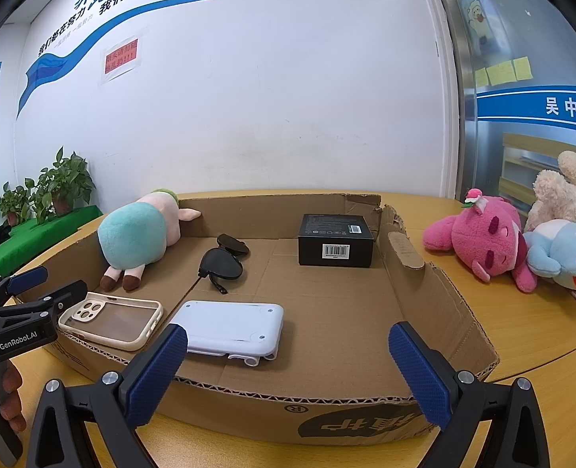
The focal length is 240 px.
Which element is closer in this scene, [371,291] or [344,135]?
[371,291]

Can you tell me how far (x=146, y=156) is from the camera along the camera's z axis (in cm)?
91.4

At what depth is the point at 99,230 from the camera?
275mm

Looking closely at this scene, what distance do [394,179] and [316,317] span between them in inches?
29.82

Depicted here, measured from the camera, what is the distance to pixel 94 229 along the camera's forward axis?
58.7 centimetres

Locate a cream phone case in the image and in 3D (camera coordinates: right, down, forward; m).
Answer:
(112, 319), at (-0.210, 0.097, 0.223)

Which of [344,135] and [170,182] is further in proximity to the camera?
[170,182]

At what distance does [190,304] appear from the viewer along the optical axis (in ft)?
0.75

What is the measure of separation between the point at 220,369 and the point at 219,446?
69 millimetres

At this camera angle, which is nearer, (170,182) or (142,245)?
(142,245)

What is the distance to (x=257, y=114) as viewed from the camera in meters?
0.81

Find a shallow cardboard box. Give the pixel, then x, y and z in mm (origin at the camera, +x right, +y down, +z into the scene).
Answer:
[437,296], at (122, 48, 166)

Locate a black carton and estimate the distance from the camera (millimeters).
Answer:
(335,240), 314 millimeters

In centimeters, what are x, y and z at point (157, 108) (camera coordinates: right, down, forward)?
(-54.3, -54.3, 82.9)

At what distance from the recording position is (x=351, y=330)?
217 mm

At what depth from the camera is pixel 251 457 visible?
4.25 inches

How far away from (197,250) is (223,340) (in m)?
0.25

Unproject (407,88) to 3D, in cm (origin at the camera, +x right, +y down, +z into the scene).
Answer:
(42.8, -54.0, 69.6)

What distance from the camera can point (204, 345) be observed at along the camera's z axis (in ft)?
0.58

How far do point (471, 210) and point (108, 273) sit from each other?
54.8cm

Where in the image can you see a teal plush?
(136, 236)
